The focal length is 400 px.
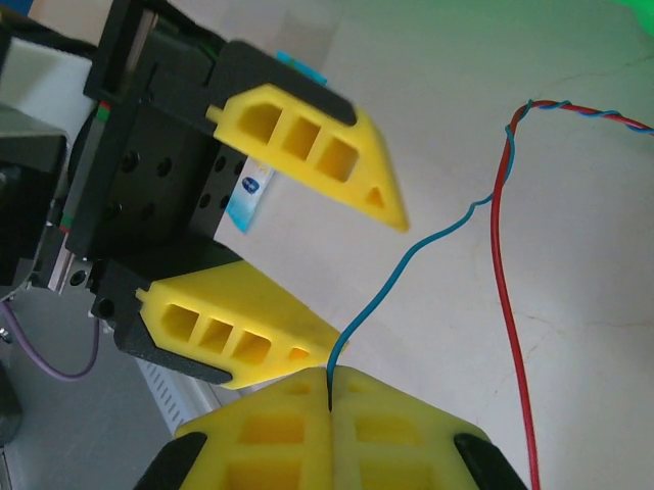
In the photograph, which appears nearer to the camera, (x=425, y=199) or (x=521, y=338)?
(x=521, y=338)

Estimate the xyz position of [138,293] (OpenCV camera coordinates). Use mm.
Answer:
(-56, 15, 120)

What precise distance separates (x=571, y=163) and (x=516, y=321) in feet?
0.365

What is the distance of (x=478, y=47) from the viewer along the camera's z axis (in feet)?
1.025

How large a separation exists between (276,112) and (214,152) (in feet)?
0.146

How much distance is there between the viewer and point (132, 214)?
4.97 inches

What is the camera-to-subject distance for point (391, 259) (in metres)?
0.329

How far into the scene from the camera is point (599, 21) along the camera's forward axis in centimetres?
26.7

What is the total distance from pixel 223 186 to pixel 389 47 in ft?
0.881

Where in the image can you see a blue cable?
(404,262)

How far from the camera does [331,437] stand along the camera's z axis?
0.063 meters

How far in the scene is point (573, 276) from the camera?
25.5 cm

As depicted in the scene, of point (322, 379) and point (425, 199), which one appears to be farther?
point (425, 199)

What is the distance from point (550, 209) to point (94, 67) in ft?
0.879

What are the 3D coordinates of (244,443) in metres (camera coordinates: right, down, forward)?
(-0.013, 0.033, 0.066)

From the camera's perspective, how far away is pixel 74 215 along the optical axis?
4.76 inches

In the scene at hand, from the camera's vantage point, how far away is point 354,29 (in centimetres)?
38.5

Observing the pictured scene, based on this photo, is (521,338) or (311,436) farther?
(521,338)
